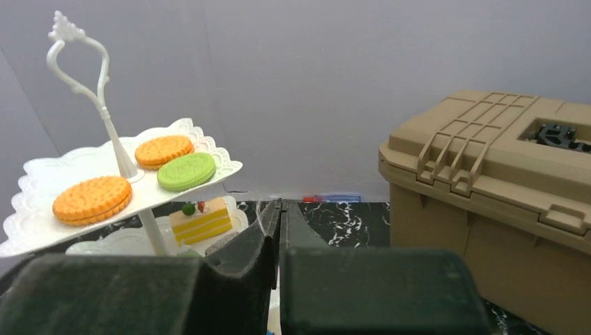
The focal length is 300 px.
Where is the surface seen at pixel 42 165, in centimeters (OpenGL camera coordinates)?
(-21.8, 0.4, -25.6)

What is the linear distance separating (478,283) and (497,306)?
41 mm

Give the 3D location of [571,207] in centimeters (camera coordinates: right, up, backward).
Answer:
(23.8, -3.2, -25.7)

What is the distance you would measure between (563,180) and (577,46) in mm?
327

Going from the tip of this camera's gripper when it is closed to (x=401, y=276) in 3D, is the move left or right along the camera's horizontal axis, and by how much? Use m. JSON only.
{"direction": "right", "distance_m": 0.019}

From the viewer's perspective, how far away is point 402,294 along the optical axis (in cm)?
3.1

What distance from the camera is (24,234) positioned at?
179 mm

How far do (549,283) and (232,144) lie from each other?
537 mm

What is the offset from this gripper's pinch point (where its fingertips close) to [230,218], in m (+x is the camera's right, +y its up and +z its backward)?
(-0.071, -0.040, -0.214)

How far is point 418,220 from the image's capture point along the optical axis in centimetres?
39.9

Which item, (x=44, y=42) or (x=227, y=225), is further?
(x=44, y=42)

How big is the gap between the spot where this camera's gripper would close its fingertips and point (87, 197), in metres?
0.14

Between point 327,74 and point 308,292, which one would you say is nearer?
point 308,292

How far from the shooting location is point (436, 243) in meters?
0.40

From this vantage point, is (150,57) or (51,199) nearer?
(51,199)

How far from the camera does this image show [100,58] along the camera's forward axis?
0.58 metres

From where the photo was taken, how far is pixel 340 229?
0.54 metres

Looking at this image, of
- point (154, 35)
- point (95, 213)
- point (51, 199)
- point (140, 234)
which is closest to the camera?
point (95, 213)

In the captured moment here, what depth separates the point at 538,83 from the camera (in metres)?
0.48

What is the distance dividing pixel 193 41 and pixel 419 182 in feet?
1.50

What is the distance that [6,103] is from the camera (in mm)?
589

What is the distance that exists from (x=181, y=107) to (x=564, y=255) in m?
0.62

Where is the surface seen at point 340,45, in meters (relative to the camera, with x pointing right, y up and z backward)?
(0.075, 0.213, -0.511)

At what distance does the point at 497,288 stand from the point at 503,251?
0.206 feet

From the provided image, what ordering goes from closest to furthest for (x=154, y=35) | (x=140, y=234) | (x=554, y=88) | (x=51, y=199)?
1. (x=51, y=199)
2. (x=140, y=234)
3. (x=554, y=88)
4. (x=154, y=35)

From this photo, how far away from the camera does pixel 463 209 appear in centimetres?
34.2

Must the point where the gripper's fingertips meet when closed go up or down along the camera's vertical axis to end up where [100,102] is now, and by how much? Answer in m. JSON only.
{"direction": "up", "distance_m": 0.066}
